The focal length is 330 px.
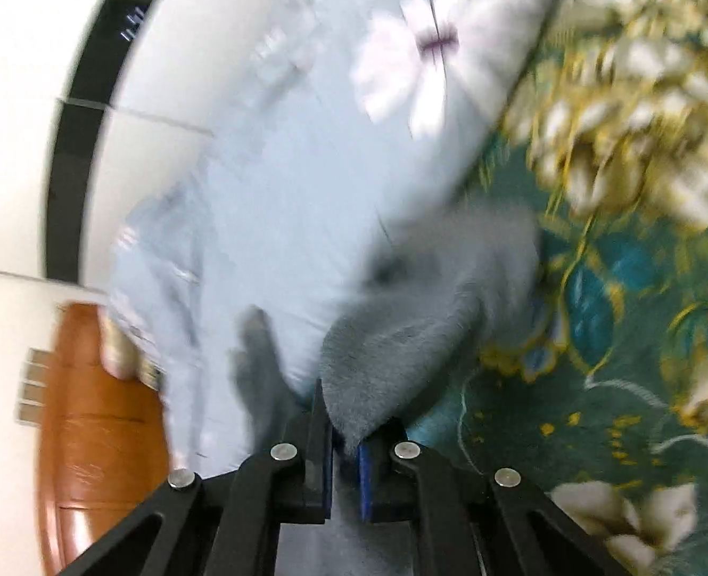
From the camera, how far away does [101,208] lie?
42.30 inches

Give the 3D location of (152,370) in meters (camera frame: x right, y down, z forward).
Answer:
(-0.730, 0.293, 1.007)

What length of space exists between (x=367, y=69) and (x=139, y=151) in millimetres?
1140

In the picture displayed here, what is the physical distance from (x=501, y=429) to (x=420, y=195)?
7.14 inches

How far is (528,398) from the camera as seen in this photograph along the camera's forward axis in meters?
0.176

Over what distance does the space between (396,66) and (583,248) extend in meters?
0.220

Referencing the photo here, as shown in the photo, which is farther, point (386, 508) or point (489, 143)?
point (489, 143)

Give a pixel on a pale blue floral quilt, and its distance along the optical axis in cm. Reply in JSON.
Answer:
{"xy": [319, 161], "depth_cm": 34.1}

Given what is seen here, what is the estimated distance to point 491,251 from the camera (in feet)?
0.496

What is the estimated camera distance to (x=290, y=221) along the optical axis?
37.4cm

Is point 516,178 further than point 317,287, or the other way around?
point 317,287

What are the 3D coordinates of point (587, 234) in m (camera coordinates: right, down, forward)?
(0.142, -0.034, 0.160)

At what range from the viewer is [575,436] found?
145 mm

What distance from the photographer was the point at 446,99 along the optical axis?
229 millimetres

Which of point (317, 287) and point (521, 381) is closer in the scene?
point (521, 381)

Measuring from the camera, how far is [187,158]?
1.091 m

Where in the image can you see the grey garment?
(393, 358)

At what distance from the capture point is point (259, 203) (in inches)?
18.53

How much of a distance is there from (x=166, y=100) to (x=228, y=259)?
848 millimetres

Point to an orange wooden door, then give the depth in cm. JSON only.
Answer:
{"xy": [95, 417], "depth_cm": 85.2}
